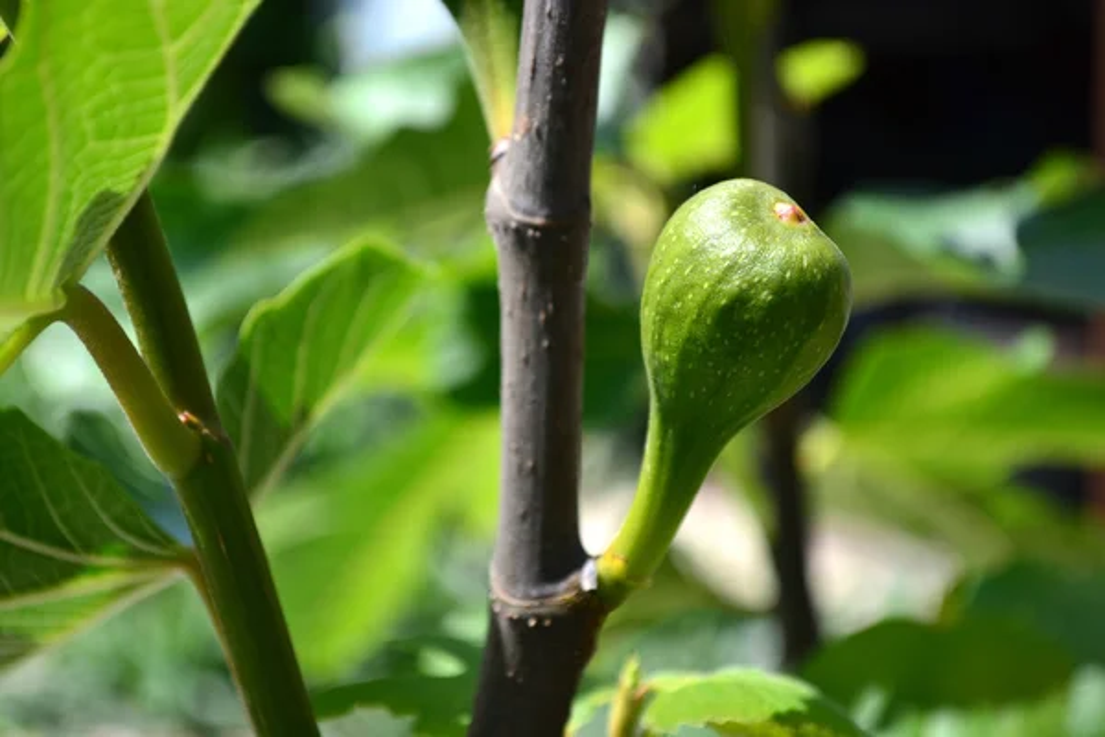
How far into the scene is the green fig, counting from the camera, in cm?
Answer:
26.7
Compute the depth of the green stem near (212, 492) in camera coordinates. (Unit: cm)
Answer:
28.5
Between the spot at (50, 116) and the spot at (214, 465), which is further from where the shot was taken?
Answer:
spot at (214, 465)
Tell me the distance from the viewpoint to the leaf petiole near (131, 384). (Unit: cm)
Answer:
27.2
